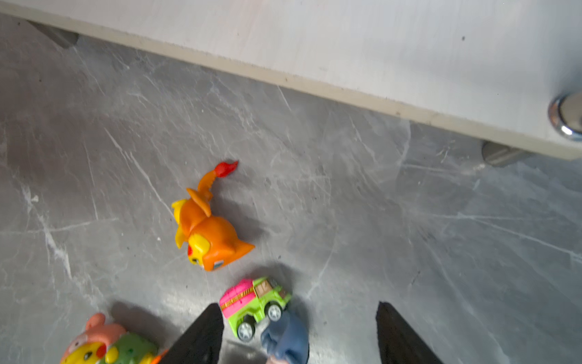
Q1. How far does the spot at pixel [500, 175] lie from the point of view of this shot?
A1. About 19.9 cm

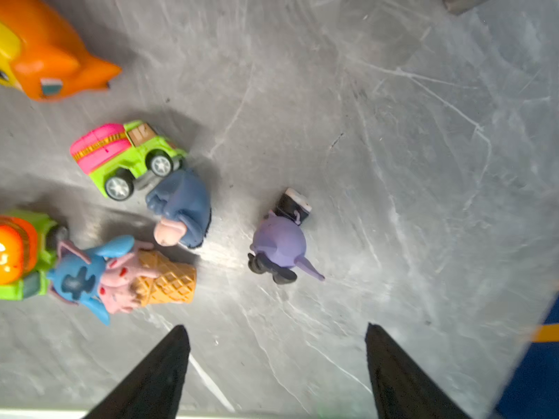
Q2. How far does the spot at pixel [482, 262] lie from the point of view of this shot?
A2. About 24.5 cm

